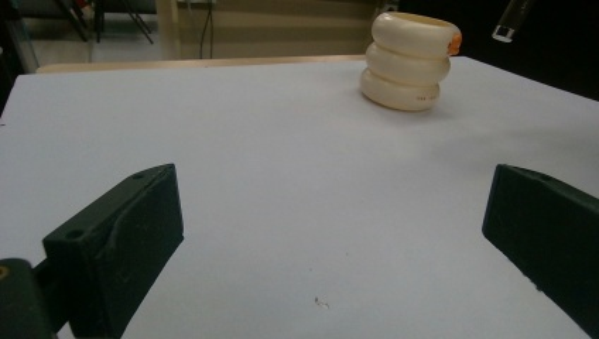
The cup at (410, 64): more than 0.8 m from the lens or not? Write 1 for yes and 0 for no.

0

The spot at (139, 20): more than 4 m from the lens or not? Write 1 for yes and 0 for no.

0

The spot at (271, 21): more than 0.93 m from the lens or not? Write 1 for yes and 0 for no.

1

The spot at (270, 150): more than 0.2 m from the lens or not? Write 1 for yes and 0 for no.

1

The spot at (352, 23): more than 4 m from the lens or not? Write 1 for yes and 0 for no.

0

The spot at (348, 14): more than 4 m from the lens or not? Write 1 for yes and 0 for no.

0

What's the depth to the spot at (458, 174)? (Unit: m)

0.27

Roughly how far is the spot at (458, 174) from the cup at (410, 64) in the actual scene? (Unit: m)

0.14

